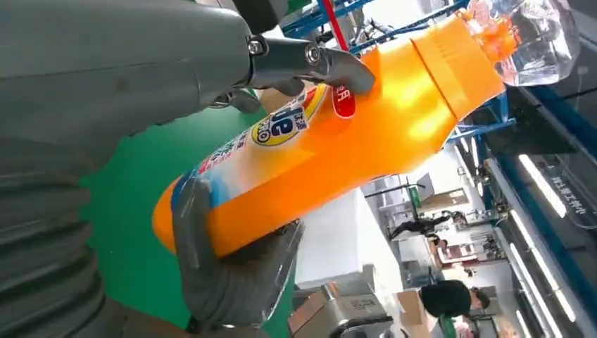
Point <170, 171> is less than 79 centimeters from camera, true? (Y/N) Y
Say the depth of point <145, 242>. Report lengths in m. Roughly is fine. I'd estimate 0.35 meters.
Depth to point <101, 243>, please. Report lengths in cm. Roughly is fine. It's roughly 30 centimeters from the lens.
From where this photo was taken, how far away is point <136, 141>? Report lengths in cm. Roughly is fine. 40 centimeters or so.
